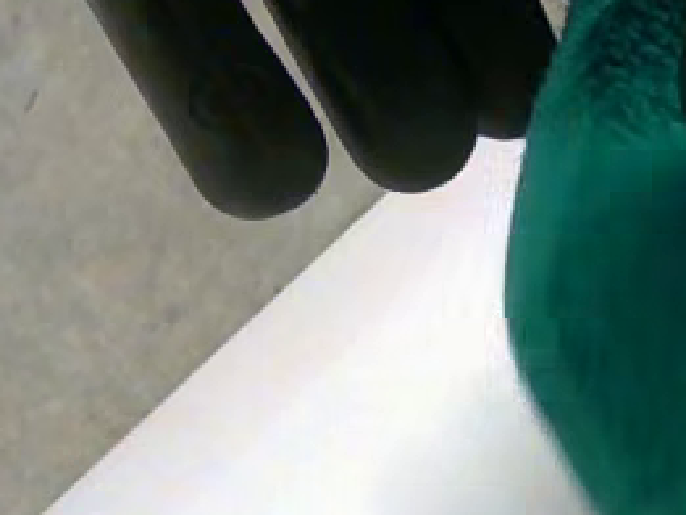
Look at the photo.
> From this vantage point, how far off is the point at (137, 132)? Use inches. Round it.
21 inches from the camera.
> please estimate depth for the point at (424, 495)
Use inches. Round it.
12 inches.
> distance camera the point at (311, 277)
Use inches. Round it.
Approximately 21 inches.
